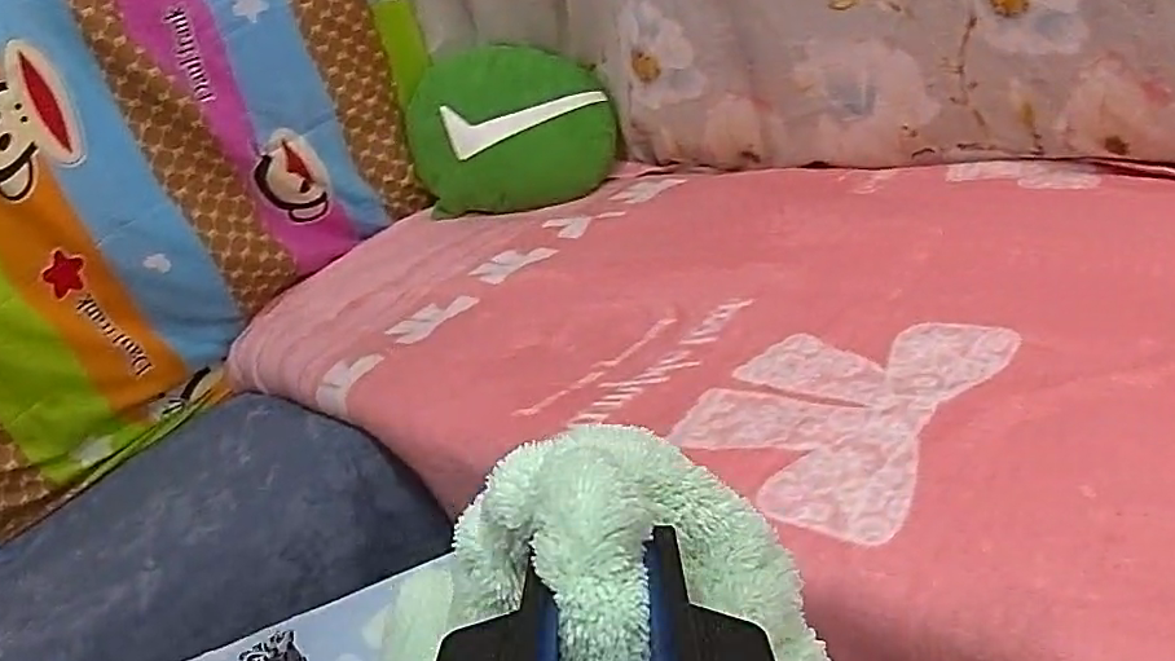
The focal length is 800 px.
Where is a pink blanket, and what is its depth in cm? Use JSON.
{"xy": [1127, 435], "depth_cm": 46.5}
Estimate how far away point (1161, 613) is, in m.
0.345
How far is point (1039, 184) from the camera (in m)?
0.835
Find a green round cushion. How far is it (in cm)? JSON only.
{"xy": [509, 126], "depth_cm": 127.8}
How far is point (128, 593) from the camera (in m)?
0.733
